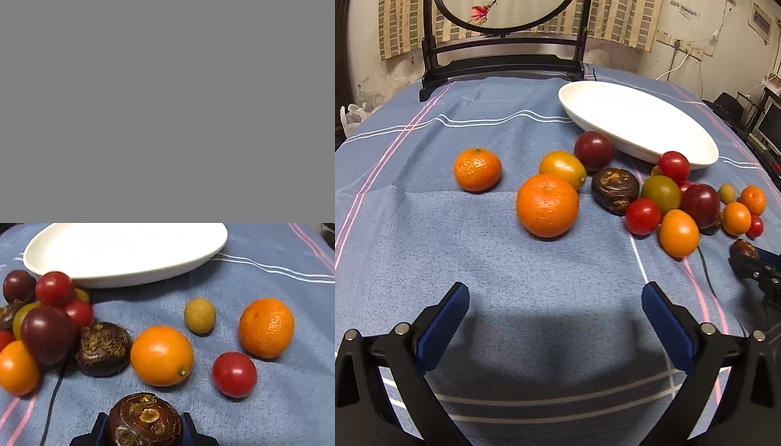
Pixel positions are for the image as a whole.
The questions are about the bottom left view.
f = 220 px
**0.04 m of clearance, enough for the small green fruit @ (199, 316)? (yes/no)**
yes

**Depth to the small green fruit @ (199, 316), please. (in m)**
0.15 m

